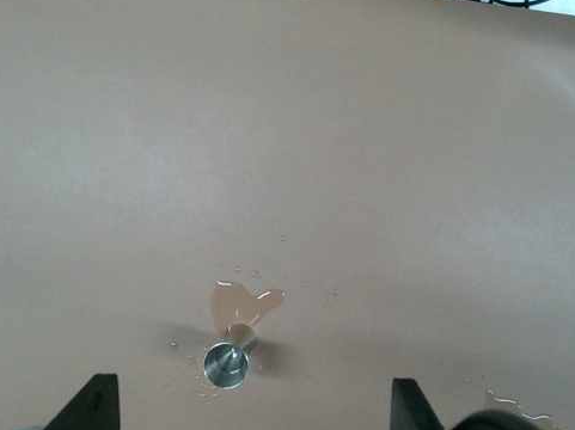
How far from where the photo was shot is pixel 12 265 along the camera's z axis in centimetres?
60.1

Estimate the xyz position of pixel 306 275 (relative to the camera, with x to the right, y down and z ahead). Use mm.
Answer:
(24, 78, 594)

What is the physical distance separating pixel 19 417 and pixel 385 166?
1.903 feet

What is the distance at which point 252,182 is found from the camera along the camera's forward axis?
599 mm

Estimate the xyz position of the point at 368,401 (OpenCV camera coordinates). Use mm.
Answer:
(104, 240, 588)

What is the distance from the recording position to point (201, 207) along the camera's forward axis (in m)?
0.599

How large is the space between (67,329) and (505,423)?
0.560m

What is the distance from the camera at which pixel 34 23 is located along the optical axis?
61.0cm

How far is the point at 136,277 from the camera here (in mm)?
598

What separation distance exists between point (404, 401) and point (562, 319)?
56.2 cm

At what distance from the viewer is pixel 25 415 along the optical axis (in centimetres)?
59.5

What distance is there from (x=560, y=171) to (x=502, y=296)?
0.582 ft

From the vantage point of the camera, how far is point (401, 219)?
1.951ft

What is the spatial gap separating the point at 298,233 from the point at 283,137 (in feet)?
0.408

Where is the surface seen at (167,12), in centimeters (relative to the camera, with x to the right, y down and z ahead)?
(-15.6, -26.4, 60.8)

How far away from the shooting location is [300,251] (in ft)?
1.952

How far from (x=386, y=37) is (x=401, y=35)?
0.74 inches

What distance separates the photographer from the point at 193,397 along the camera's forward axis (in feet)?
1.940
